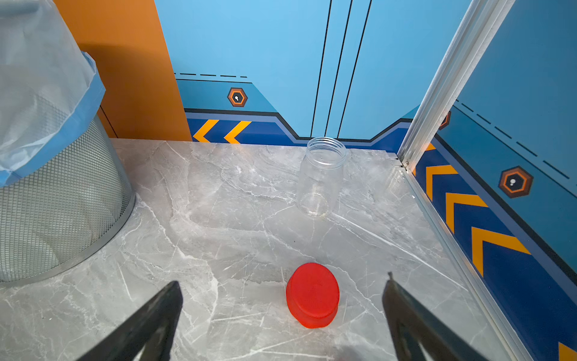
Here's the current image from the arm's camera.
Depth-wise, which is further back, the point at (402, 289) or the point at (155, 71)?
the point at (155, 71)
Depth check: which is nearer the camera, the point at (349, 171) or the point at (128, 273)?
the point at (128, 273)
What's the camera's distance to the point at (237, 201)?
39.9 cm
Tell me how far into the scene the point at (122, 60) sits, measured from the camera.
42.8 cm
Please determine how far apart the point at (237, 201) and the point at (122, 60) are.
37.3 cm
Give me the depth of the point at (208, 81).
45.7 cm
Could you work out the distance between the point at (349, 171) and the point at (128, 273)?
44.7 cm
